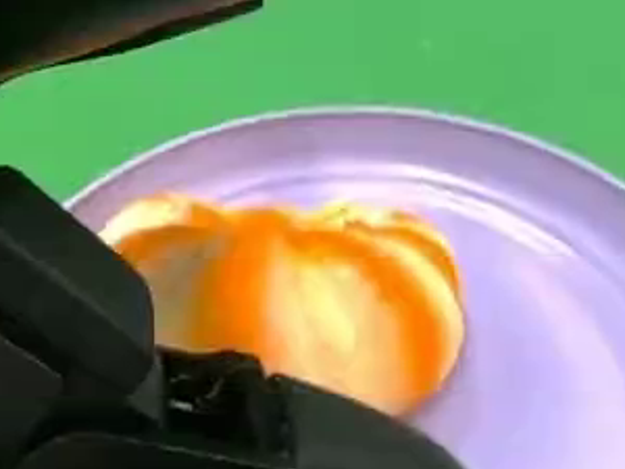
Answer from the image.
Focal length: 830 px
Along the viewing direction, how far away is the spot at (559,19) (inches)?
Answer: 16.2 in
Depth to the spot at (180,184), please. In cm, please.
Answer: 26.4 cm
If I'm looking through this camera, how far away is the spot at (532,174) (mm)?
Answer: 269 mm
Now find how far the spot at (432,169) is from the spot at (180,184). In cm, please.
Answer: 8.5 cm
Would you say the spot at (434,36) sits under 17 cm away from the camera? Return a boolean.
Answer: false
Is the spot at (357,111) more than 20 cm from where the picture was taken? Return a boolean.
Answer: true
